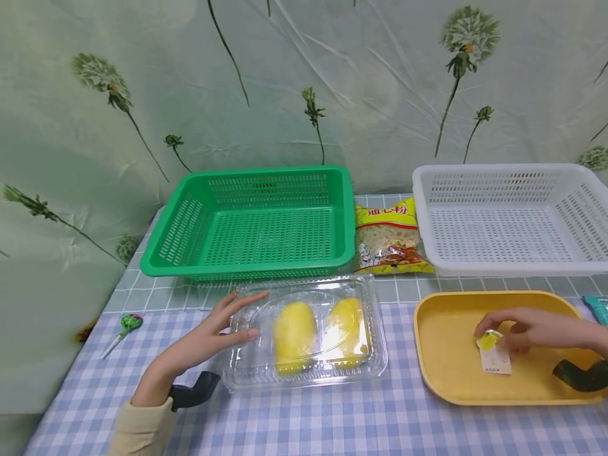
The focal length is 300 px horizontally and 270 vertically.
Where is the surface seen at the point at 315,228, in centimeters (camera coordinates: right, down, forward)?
(2.5, 0.2, 64.3)

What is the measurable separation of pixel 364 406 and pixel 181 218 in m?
0.48

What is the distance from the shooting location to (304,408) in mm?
431

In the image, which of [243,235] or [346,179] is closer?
[346,179]

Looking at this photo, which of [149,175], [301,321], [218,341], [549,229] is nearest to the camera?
[218,341]

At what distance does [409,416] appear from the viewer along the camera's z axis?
0.40 meters

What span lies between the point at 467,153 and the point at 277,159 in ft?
1.35

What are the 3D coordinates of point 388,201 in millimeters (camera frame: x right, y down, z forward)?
(194, -68, 666)

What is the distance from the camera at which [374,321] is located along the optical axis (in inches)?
17.66

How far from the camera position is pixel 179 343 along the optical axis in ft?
1.29

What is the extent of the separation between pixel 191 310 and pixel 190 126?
0.39m

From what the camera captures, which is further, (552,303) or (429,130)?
(429,130)

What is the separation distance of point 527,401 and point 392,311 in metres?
0.23

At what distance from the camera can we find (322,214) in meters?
0.67

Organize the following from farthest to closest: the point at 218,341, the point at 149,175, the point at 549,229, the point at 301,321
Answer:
the point at 149,175, the point at 549,229, the point at 301,321, the point at 218,341

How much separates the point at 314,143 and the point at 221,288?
37.0cm

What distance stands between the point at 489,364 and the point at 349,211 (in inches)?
13.62

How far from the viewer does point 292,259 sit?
0.60 m

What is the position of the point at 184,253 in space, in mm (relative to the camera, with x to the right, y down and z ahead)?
(-223, 53, 603)

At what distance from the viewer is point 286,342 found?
17.77 inches

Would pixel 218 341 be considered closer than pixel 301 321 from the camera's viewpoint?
Yes

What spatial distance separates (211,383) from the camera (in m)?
0.41

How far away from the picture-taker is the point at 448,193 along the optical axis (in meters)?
0.60
